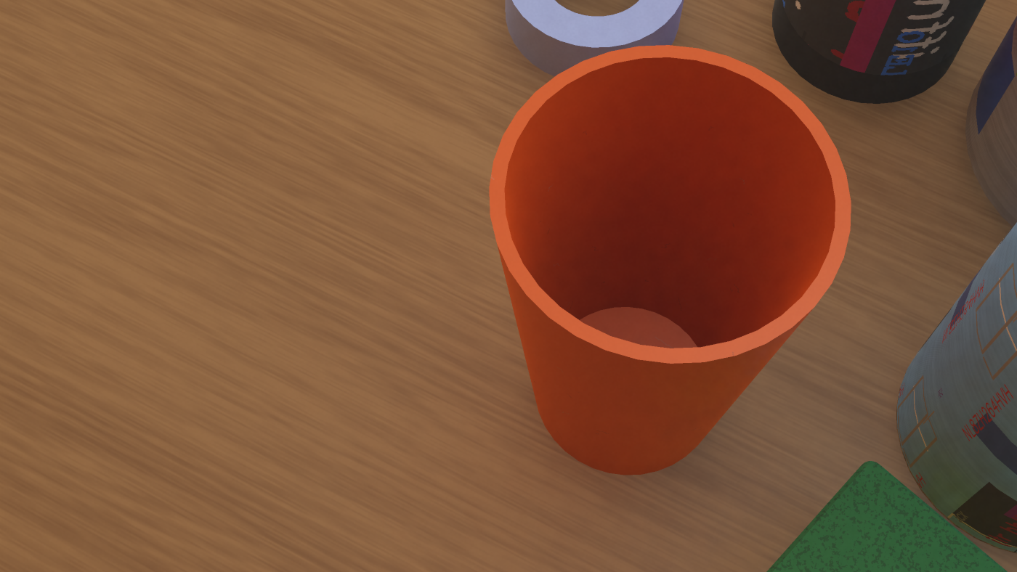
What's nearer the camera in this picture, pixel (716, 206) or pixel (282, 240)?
pixel (716, 206)

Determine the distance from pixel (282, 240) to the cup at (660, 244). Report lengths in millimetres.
110

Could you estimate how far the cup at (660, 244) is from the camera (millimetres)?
328

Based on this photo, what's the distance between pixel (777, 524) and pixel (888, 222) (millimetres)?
95

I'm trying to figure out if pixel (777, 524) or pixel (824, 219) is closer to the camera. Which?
pixel (824, 219)

